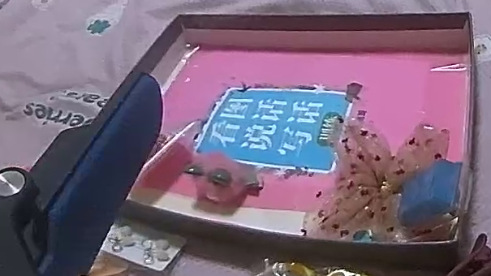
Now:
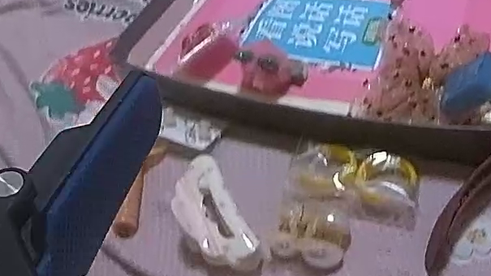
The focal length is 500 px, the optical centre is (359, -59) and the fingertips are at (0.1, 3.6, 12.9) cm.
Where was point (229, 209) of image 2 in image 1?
out of view
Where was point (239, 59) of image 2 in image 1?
[190, 174]
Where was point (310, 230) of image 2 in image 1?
out of view
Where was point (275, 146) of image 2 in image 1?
[233, 263]
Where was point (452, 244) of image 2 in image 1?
out of view
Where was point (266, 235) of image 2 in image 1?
out of view
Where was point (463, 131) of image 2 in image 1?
[424, 246]
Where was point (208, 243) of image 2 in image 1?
out of view
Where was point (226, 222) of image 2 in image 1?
out of view
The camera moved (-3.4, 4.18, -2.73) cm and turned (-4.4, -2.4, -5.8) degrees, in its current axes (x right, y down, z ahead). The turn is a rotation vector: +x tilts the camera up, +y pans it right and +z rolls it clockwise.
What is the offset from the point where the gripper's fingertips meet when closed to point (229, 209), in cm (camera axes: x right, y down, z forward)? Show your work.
Same point in image 1: out of view, so can't triangulate
Estimated depth: about 25.2 cm
Right of the camera: about -7.5 cm
Down from the camera: about 15.4 cm
Offset = (right, down, depth) - fingertips = (-7.5, 15.4, 25.2) - (0.1, 3.6, 12.9) = (-7.6, 11.8, 12.3) cm
Between the fingers? no
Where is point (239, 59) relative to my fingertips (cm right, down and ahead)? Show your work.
Same point in image 1: (190, 174)
Lens distortion: too large to triangulate
Estimated depth: about 36.3 cm
Right of the camera: about -9.1 cm
Down from the camera: about 8.9 cm
Offset = (right, down, depth) - fingertips = (-9.1, 8.9, 36.3) - (0.1, 3.6, 12.9) = (-9.2, 5.3, 23.4) cm
Between the fingers? no
